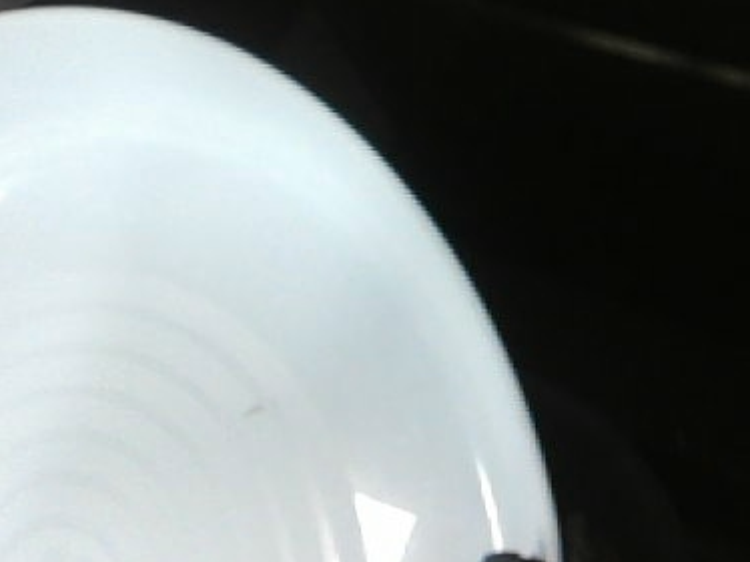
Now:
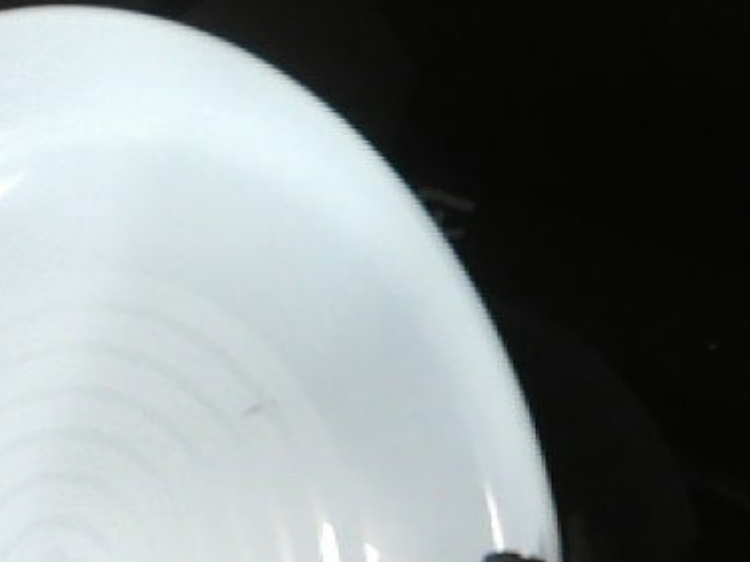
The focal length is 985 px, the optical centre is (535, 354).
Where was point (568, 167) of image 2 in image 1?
[553, 238]
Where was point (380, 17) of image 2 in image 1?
[385, 96]
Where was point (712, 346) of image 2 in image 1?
[678, 400]
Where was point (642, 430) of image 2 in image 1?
[615, 474]
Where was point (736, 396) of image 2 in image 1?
[698, 445]
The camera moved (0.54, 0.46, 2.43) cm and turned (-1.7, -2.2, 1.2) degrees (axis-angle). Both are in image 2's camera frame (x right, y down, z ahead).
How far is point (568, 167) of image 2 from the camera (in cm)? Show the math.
Same point in image 1: (553, 238)
Lens distortion: small
Without the rotation = (553, 238) rotated by (1.7, 2.2, -1.2) degrees = (588, 207)
Shift in y = 207 - 167 = 40 px
Pixels from centre = 207 - 354 = -147 px
Depth = (focal length × move down - pixels from centre × move ahead) / shift = (985 × 0.46 - (-147) × 2.43) / 40 = (453.1 - (-357.21)) / 40 = 810.31 / 40 = 20.3 cm
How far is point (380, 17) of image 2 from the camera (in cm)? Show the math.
Same point in image 1: (385, 96)
Lens distortion: small
Without the rotation = (385, 96) rotated by (1.7, 2.2, -1.2) degrees = (417, 69)
Shift in y = 69 - 17 = 52 px
Pixels from centre = 69 - 354 = -285 px
Depth = (focal length × move down - pixels from centre × move ahead) / shift = (985 × 0.46 - (-285) × 2.43) / 52 = (453.1 - (-692.55)) / 52 = 1145.65 / 52 = 22.0 cm
